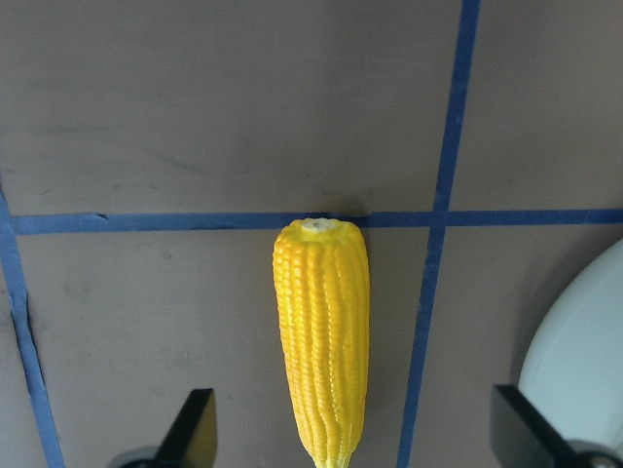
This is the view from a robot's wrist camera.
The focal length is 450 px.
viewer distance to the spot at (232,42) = 218mm
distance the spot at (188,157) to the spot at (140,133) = 26mm
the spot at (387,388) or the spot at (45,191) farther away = the spot at (387,388)
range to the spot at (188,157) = 235mm
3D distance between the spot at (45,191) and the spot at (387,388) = 242mm
